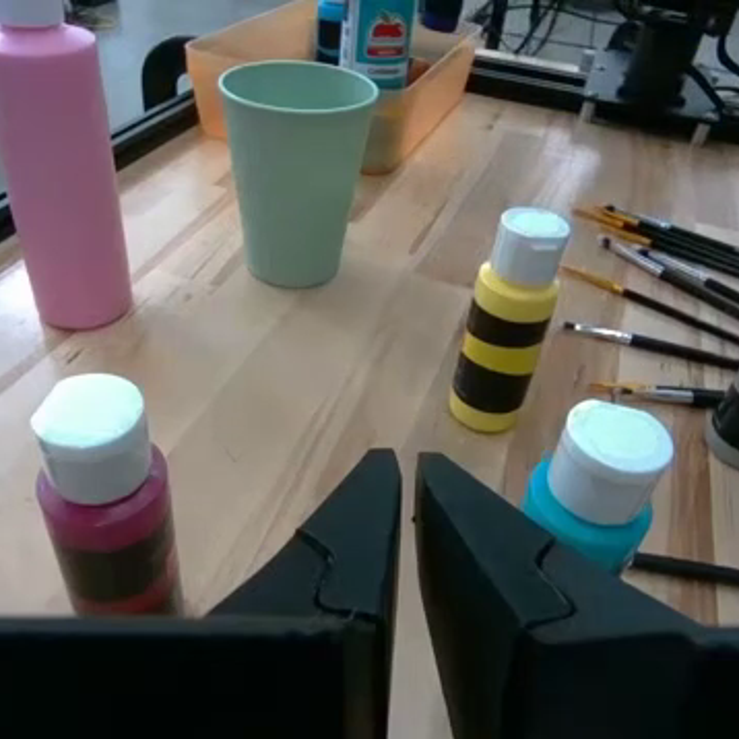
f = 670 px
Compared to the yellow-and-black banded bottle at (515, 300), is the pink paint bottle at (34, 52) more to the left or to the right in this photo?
left
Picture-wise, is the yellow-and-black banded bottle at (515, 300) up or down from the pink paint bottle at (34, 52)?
down
